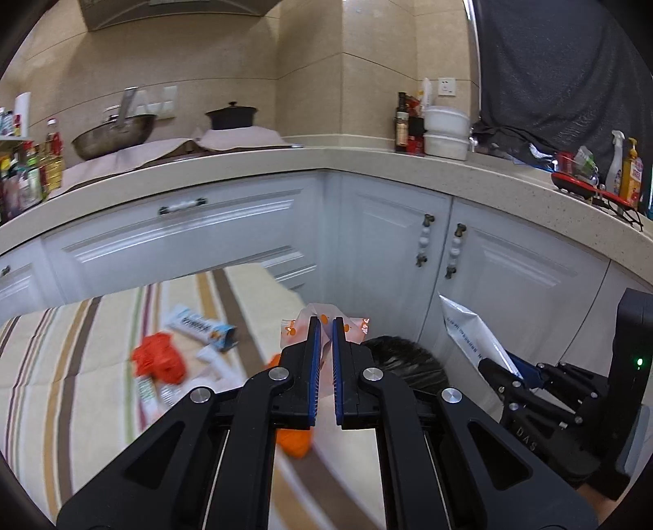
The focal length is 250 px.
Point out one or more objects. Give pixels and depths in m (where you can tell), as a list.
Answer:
- red bag [158, 362]: 0.206 m
- striped tablecloth [73, 391]
- small white-and-blue box [199, 326]: 0.287 m

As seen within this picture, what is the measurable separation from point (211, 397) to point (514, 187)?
444 mm

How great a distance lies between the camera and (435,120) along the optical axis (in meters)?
0.733

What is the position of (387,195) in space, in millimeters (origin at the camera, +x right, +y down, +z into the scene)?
(140, -159, 565)

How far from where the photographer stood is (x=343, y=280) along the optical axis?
804 millimetres

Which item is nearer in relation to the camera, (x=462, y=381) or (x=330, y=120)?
(x=462, y=381)

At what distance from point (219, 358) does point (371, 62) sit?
1.012 metres

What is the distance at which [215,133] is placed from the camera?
0.645m

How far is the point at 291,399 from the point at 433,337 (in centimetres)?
58.4

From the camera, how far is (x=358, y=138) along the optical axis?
0.804 meters

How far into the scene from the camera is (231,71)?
833 mm

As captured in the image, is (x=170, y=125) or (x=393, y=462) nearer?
(x=393, y=462)

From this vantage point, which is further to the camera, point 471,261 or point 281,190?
point 281,190

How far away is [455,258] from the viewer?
0.447 meters

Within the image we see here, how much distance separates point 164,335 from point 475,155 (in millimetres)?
1074

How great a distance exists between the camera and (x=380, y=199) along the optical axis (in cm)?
58.6

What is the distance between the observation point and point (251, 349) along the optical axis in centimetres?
29.0

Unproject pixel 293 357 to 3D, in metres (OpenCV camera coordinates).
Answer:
(-0.013, 0.035, 0.090)
